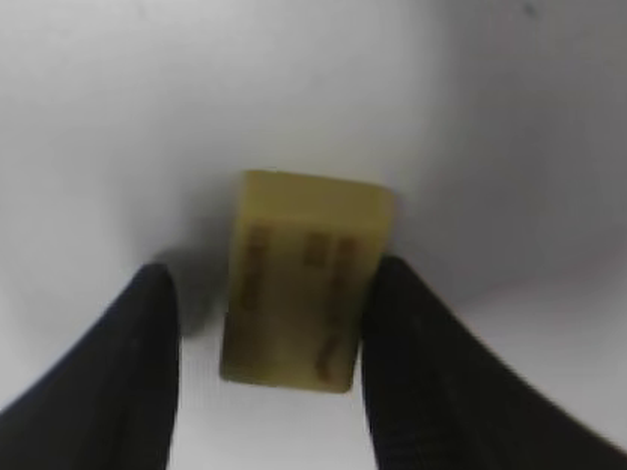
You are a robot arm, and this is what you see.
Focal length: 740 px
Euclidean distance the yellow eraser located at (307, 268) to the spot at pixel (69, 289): 4.1cm.
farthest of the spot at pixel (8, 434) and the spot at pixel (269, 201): The spot at pixel (269, 201).
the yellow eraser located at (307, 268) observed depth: 10.3cm.
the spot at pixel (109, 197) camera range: 10.8cm.
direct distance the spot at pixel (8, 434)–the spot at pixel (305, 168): 5.3cm.
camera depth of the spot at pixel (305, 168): 10.7cm.
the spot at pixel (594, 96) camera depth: 10.2cm.
